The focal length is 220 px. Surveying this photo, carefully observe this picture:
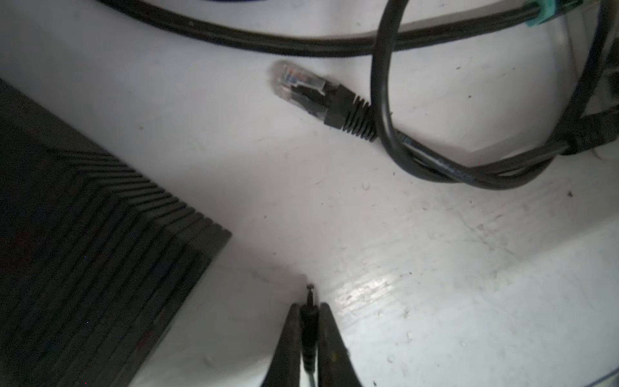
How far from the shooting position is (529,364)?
0.388 feet

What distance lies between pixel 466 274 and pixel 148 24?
0.555ft

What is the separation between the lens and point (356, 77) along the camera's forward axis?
91mm

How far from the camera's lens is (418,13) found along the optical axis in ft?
0.307

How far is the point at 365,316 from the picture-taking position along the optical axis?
0.332ft

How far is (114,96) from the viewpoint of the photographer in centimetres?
7.9

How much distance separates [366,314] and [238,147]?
0.090 metres

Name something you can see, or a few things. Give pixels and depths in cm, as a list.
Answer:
- white table (435, 268): 10.4 cm
- switch (84, 241): 5.8 cm
- plug (308, 330): 9.1 cm

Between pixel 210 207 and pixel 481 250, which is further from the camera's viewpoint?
pixel 481 250

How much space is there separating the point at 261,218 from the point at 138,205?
0.041m

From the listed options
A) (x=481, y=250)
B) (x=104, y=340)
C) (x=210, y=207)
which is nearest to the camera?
(x=104, y=340)

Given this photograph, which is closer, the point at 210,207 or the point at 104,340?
the point at 104,340

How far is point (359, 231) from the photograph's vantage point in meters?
0.097

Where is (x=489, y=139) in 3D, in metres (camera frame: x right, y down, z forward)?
(0.087, -0.022, 0.103)

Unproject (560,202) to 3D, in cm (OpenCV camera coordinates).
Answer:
(13.2, 0.7, 11.3)

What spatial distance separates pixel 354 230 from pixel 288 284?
0.036 meters

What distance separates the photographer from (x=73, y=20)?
0.076 metres

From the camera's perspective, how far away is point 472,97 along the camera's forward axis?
0.329 feet
